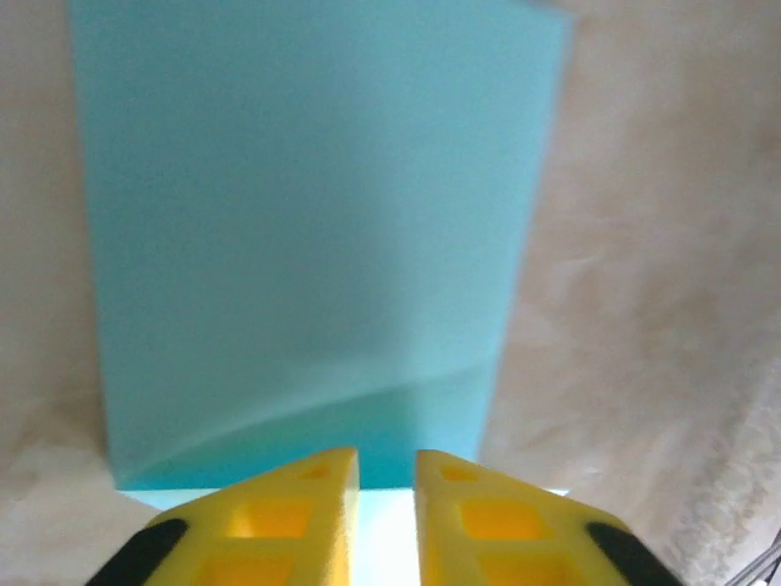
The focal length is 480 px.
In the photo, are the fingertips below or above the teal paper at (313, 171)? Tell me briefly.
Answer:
In the photo, the fingertips are below the teal paper at (313, 171).
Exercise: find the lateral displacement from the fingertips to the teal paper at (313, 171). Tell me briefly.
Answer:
0.6 inches left, approximately.
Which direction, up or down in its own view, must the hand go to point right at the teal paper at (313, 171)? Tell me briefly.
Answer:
Move the hand up.
